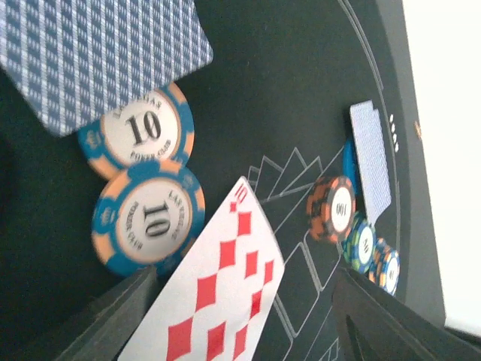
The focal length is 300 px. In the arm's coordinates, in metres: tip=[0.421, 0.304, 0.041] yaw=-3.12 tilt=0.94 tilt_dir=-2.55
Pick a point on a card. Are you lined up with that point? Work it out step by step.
Card: at (209, 312)
Spot straight below the gripper: (199, 269)
Gap right in the image ≈ 0.005 m
Gap up in the image ≈ -0.017 m
Image right, in the arm's axes = (cos(yaw), sin(yaw)) = (cos(-3.12), sin(-3.12)) = (-1.000, -0.022)
Image up, in the arm's axes = (-sin(yaw), cos(yaw)) = (0.022, -1.000)
Move = gap right × image right + gap up × image up = 0.005 × (-1.000, -0.022) + (-0.017) × (0.022, -1.000) = (-0.005, 0.017) m
Target = tip + move = (0.421, 0.304) + (-0.005, 0.017) = (0.416, 0.321) m
Distance to move = √((-0.005)² + 0.017²) = 0.018 m
Lined up (within 0.02 m)? 0.018 < 0.02, so yes
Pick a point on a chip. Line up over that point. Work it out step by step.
Chip: at (149, 213)
Spot straight below the gripper: (199, 269)
Gap right in the image ≈ -0.022 m
Gap up in the image ≈ 0.023 m
Image right, in the arm's axes = (cos(yaw), sin(yaw)) = (cos(-3.12), sin(-3.12)) = (-1.000, -0.022)
Image up, in the arm's axes = (-sin(yaw), cos(yaw)) = (0.022, -1.000)
Move = gap right × image right + gap up × image up = -0.022 × (-1.000, -0.022) + 0.023 × (0.022, -1.000) = (0.023, -0.023) m
Target = tip + move = (0.421, 0.304) + (0.023, -0.023) = (0.444, 0.281) m
Distance to move = √(0.023² + (-0.023)²) = 0.033 m
Lined up to begin with (within 0.02 m)? 0.033 ≥ 0.02, so no
